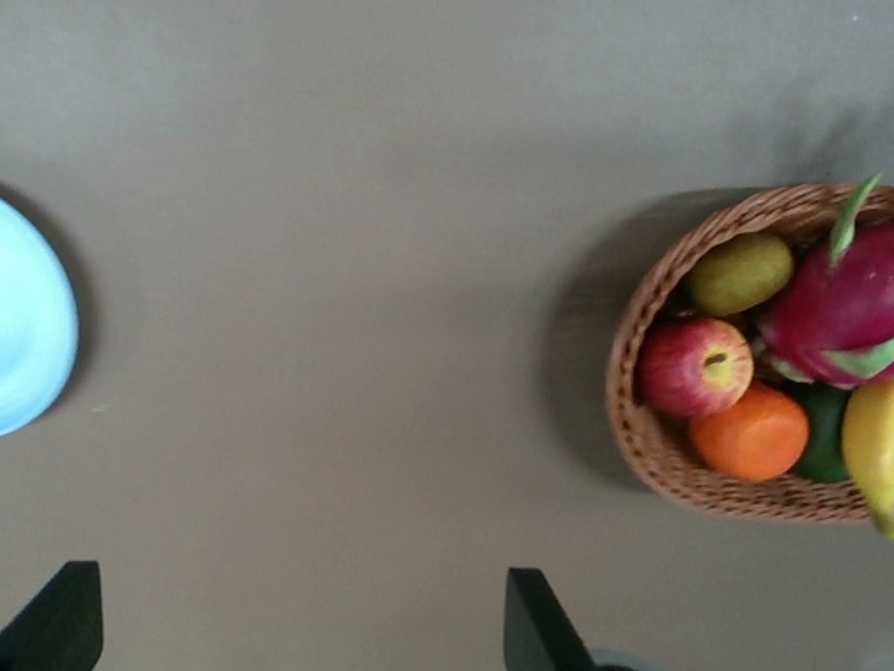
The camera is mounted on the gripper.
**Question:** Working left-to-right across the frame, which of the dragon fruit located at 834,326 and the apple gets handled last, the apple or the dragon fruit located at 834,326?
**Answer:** The dragon fruit

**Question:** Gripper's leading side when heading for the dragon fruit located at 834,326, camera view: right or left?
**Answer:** Right

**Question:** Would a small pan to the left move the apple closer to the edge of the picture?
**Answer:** Yes

